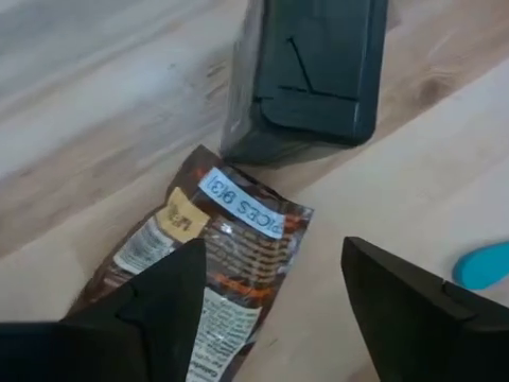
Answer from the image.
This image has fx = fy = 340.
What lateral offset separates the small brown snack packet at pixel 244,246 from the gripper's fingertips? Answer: Probably 12 mm left.
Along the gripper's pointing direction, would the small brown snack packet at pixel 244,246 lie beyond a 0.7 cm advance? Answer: Yes.
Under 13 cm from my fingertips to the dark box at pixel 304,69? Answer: Yes.
